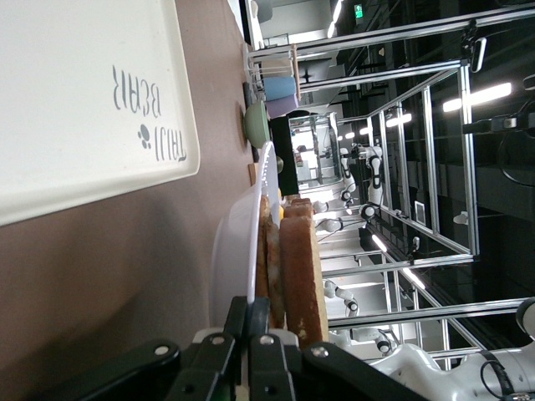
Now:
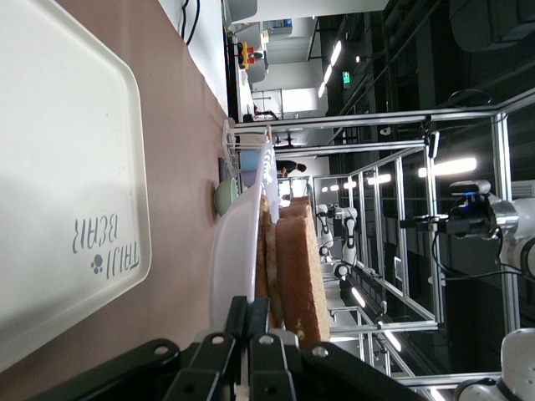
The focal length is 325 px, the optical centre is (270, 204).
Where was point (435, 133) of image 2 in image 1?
[482, 39]
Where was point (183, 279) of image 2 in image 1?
[227, 197]
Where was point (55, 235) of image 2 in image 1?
[91, 72]
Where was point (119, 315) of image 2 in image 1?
[174, 209]
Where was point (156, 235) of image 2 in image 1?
[198, 135]
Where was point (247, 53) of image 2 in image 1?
out of view
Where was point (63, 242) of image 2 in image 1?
[104, 88]
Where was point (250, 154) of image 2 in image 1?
[272, 80]
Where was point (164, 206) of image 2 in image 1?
[201, 106]
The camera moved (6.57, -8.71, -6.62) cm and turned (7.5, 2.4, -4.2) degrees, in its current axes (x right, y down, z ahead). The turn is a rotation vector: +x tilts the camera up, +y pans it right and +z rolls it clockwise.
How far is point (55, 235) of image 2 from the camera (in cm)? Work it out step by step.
Same point in image 1: (91, 72)
Lens distortion: small
Corrected for the turn = (91, 72) rotated by (-7.5, -2.4, 4.2) degrees = (90, 104)
Shift in y = 104 - 235 = -131 px
Pixels from centre = 104 - 204 = -100 px
Depth = (focal length * move down - pixels from centre * move ahead) / shift = (325 * (-8.71) - (-100) * (-6.62)) / (-131) = (-2830.75 - 662) / (-131) = -3492.75 / (-131) = 26.7 cm
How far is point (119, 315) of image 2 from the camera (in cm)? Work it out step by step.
Same point in image 1: (174, 209)
Lens distortion: small
Corrected for the turn = (174, 209) rotated by (-7.5, -2.4, 4.2) degrees = (156, 244)
Shift in y = 244 - 315 = -71 px
Pixels from centre = 244 - 204 = 40 px
Depth = (focal length * move down - pixels from centre * move ahead) / shift = (325 * (-8.71) - 40 * (-6.62)) / (-71) = (-2830.75 - (-264.8)) / (-71) = -2565.95 / (-71) = 36.1 cm
